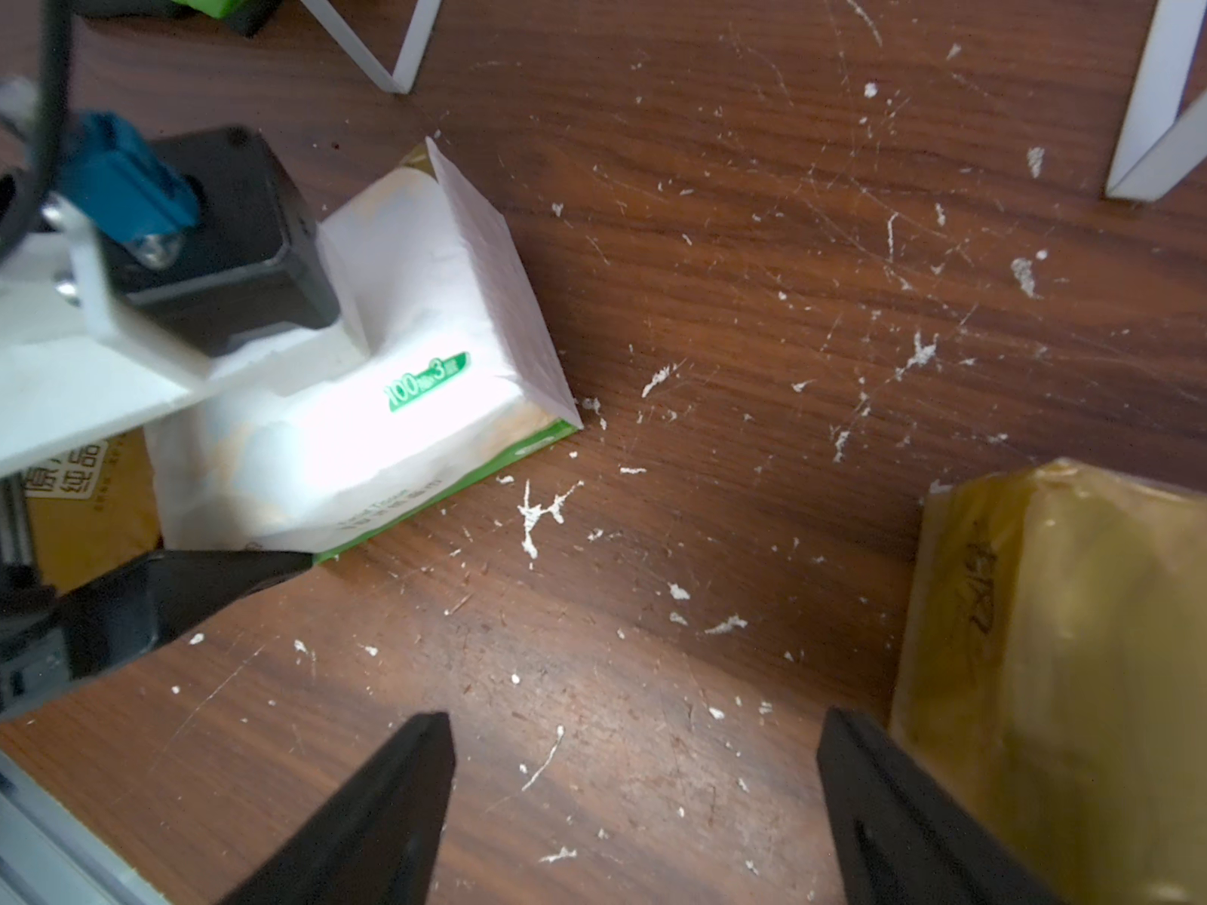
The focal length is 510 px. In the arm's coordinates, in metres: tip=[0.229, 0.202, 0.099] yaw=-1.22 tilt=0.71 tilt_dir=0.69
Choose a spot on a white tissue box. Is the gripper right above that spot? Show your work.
White tissue box: at (308, 469)
Where the gripper would land: (698, 665)
Error right in the image ≈ -0.108 m
Error up in the image ≈ 0.058 m
Image right, in the arm's axes = (cos(yaw), sin(yaw)) = (cos(-1.22), sin(-1.22)) = (0.344, -0.939)
Image up, in the arm's axes = (-sin(yaw), cos(yaw)) = (0.939, 0.344)
Move = error right × image right + error up × image up = -0.108 × (0.344, -0.939) + 0.058 × (0.939, 0.344) = (0.017, 0.121) m
Target = tip + move = (0.229, 0.202) + (0.017, 0.121) = (0.246, 0.323) m
Distance to move = √(0.017² + 0.121²) = 0.122 m
Lined up (within 0.02 m)? 0.122 ≥ 0.02, so no
